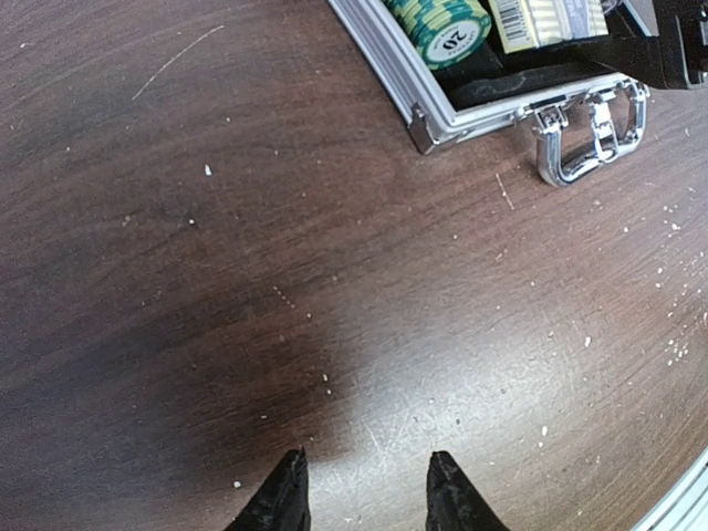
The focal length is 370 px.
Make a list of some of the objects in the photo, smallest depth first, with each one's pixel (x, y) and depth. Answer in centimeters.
green poker chip: [444, 33], 12.7 cm
silver metal case: [433, 123], 13.3 cm
yellow card box: [521, 24], 13.5 cm

